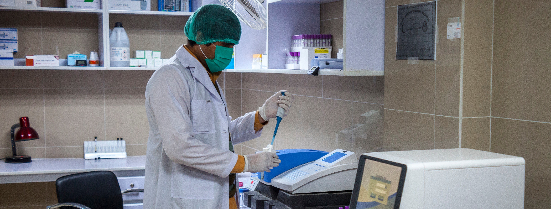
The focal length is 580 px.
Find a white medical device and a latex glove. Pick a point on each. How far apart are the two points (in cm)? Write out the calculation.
White medical device: at (320, 174), depth ≈ 223.6 cm
Latex glove: at (275, 103), depth ≈ 240.9 cm
Difference across the image ≈ 32.3 cm
Depth difference = 240.9 - 223.6 = 17.3 cm
Total distance = sqrt(difference across the image^2 + depth difference^2) = sqrt(32.3^2 + 17.3^2) = 36.6 cm
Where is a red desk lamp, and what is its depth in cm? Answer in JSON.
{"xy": [21, 137], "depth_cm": 339.2}
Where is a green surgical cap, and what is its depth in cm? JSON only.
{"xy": [213, 25], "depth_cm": 215.1}
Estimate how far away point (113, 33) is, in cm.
342.6
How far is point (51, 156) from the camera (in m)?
3.658
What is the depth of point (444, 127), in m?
2.050
